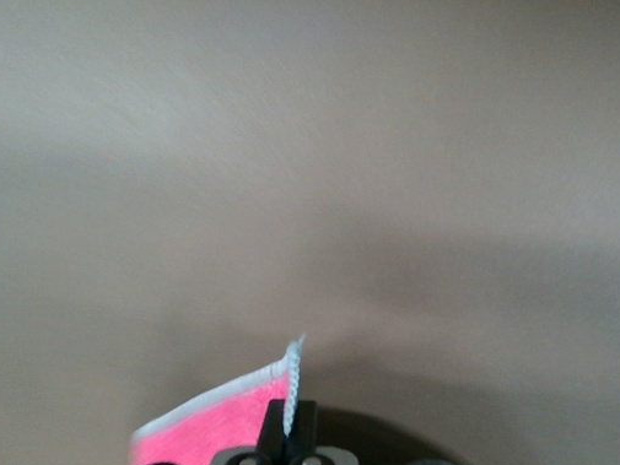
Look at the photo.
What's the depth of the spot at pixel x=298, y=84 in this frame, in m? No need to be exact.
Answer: Around 0.22 metres.
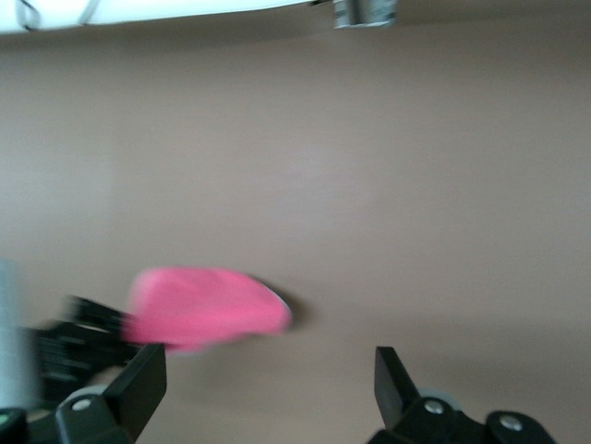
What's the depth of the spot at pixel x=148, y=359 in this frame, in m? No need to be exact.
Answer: Around 0.13 metres.
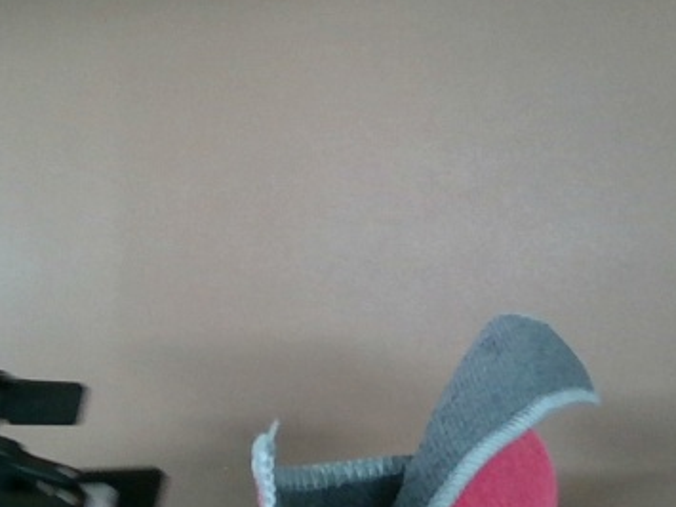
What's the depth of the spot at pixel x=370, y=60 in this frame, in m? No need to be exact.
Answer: Around 0.56 metres.
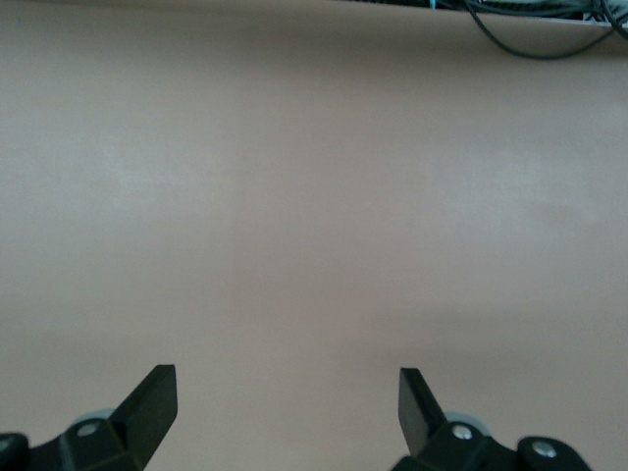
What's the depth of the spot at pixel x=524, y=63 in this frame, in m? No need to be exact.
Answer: Around 0.60 metres.
